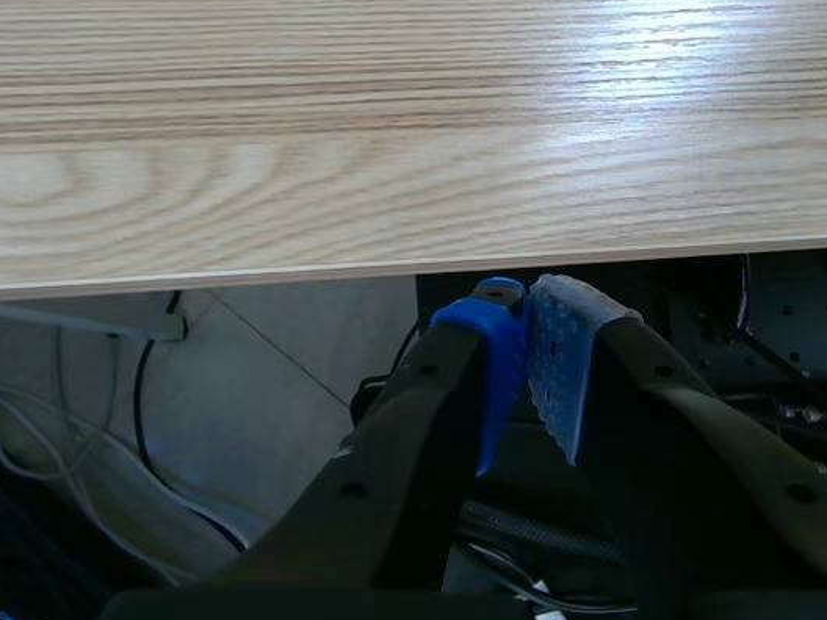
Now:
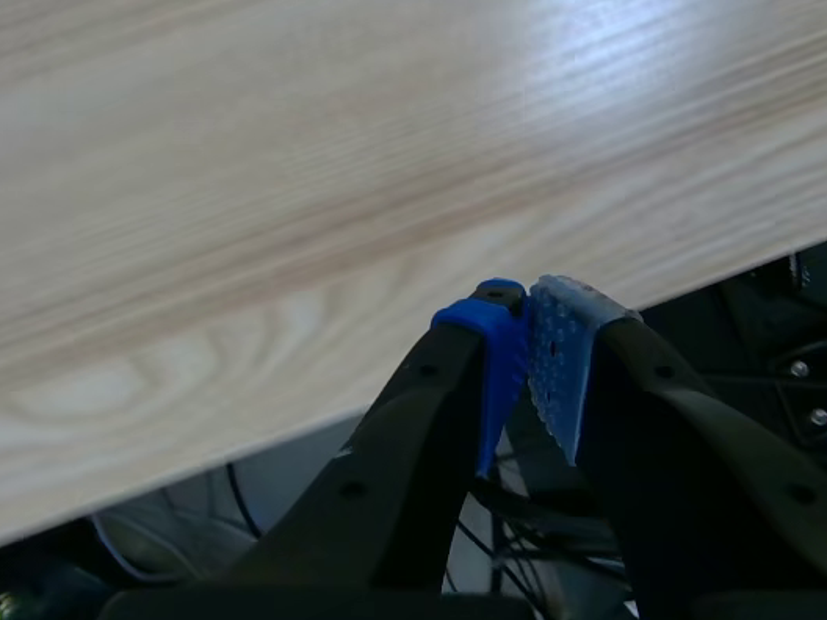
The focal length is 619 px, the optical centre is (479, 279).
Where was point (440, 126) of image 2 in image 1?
[444, 26]
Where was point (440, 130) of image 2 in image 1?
[443, 30]
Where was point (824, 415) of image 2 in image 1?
hidden
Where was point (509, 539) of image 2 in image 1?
hidden
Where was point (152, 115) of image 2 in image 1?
out of view
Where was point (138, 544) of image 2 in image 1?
[18, 436]
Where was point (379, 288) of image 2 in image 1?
[337, 161]
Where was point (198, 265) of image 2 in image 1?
[161, 85]
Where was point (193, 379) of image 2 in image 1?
[121, 194]
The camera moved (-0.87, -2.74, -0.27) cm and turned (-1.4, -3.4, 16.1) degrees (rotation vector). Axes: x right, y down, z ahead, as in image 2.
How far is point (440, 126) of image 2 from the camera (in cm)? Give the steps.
Match in image 1: (444, 26)
Lens distortion: small
Without the rotation = (444, 26) rotated by (1.4, 3.4, -16.1) degrees = (409, 24)
Disparity in y = 24 - 126 = -102 px
Pixels from centre = 24 - 279 = -255 px
Depth = (focal length · move down - pixels from centre · move ahead) / disparity = (619 · (-2.74) - (-255) · (-0.27)) / (-102) = (-1696.06 - 68.85) / (-102) = -1764.91 / (-102) = 17.3 cm
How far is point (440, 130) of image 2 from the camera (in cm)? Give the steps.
Match in image 1: (443, 30)
Lens distortion: small
Without the rotation = (443, 30) rotated by (1.4, 3.4, -16.1) degrees = (409, 29)
Disparity in y = 29 - 130 = -101 px
Pixels from centre = 29 - 279 = -250 px
Depth = (focal length · move down - pixels from centre · move ahead) / disparity = (619 · (-2.74) - (-250) · (-0.27)) / (-101) = (-1696.06 - 67.5) / (-101) = -1763.56 / (-101) = 17.5 cm
